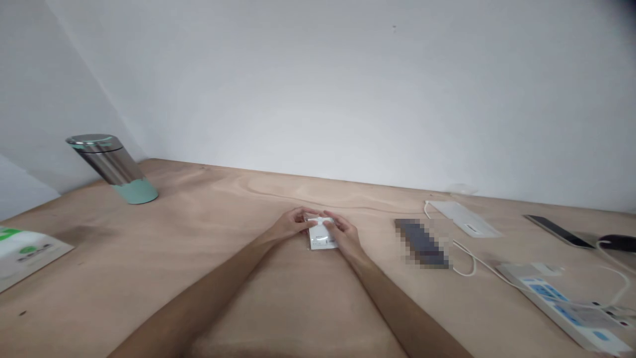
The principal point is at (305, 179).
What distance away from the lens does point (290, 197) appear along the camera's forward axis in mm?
525

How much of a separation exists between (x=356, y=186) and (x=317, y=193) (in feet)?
0.657

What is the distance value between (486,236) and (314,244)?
58.7cm

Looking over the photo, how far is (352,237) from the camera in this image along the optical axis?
1.122 feet

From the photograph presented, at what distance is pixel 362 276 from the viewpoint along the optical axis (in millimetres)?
308

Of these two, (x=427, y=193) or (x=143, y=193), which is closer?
(x=143, y=193)

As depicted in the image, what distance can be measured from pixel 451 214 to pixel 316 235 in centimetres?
56.5

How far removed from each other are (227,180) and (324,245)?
434mm

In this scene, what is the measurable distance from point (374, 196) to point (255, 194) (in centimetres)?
44.7

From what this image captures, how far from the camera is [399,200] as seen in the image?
624 millimetres

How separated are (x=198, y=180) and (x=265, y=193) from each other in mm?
249

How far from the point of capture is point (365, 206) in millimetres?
548

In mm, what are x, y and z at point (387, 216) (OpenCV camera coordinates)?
(272, 164, 521)

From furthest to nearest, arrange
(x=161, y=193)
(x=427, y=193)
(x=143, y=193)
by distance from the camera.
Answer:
(x=427, y=193)
(x=161, y=193)
(x=143, y=193)

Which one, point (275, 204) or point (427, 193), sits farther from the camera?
point (427, 193)

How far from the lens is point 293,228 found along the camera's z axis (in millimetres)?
356

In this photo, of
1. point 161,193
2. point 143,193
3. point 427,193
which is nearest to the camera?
point 143,193

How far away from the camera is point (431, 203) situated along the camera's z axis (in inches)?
25.13

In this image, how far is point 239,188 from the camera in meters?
0.532

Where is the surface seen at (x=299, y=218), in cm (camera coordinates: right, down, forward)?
(-1.6, 13.6, 41.3)

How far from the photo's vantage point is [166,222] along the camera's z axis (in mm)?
376

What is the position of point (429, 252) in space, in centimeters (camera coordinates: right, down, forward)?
(35.3, 27.5, 44.7)
